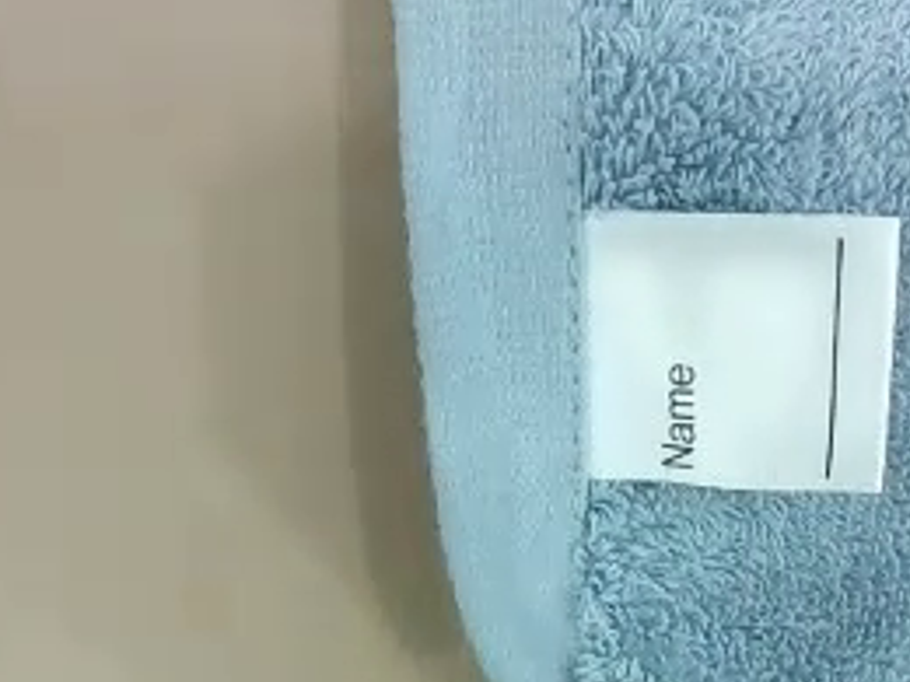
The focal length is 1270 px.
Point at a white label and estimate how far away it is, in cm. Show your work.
Pixel: (740, 327)
Opposite edges: (742, 215), (742, 487)
Size in pixels = 487 - 215 = 272 px
Real size ≈ 3.1 cm
Depth = focal length × real size / size in pixels = 1270 × 3.1 / 272 = 14.5 cm
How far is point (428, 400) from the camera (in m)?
0.136
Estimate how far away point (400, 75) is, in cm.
12.6
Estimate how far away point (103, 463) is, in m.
0.140
